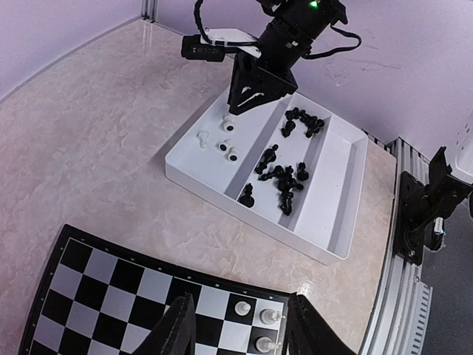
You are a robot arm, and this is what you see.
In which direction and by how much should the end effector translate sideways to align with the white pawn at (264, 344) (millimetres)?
Right: 28 mm.
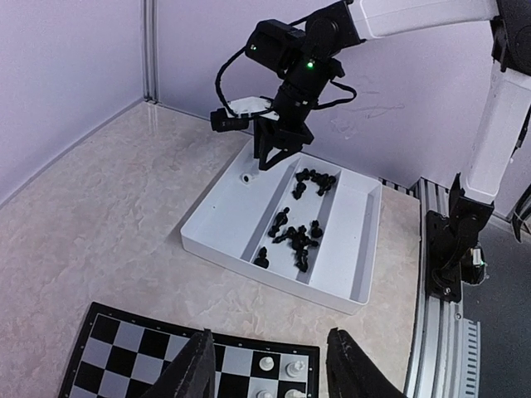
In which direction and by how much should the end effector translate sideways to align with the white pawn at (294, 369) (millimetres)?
Right: 30 mm.
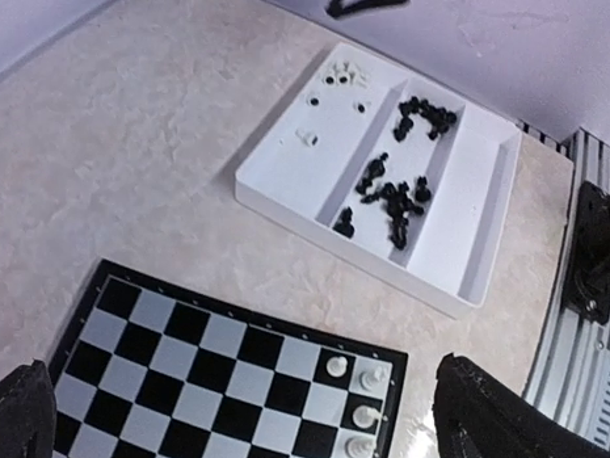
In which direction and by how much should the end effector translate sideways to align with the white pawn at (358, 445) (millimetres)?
Right: 95 mm.
